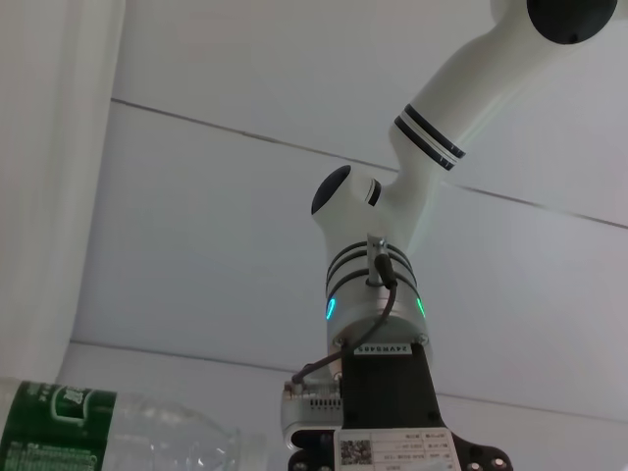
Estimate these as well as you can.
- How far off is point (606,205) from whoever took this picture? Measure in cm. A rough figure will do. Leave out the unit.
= 89
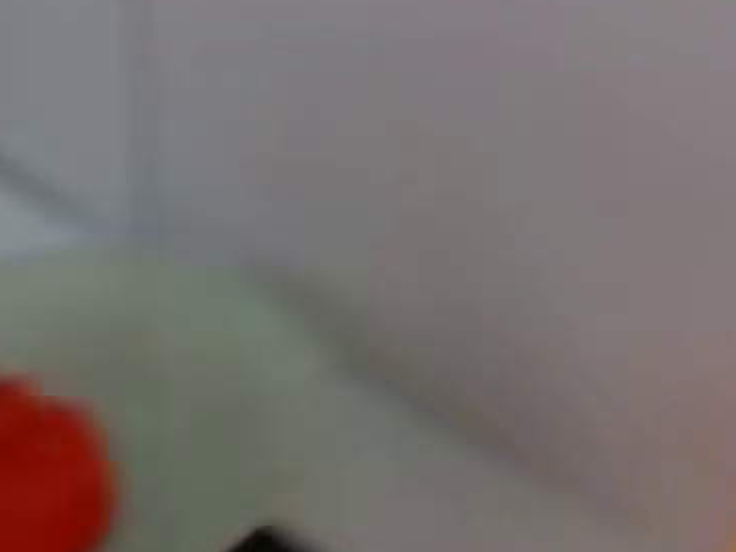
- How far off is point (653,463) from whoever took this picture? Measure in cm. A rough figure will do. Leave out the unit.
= 48
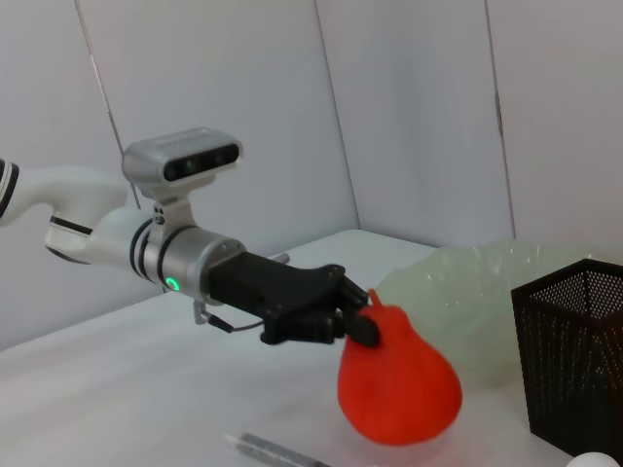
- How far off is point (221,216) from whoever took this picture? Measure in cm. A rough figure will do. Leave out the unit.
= 95
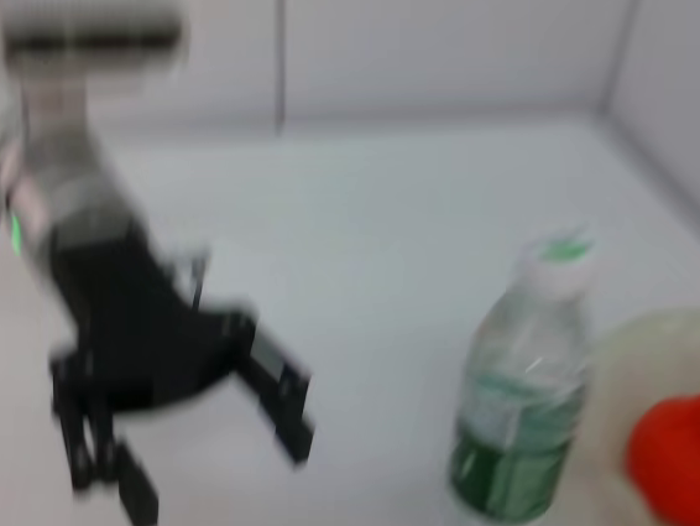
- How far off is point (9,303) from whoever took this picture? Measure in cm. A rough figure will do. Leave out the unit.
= 55
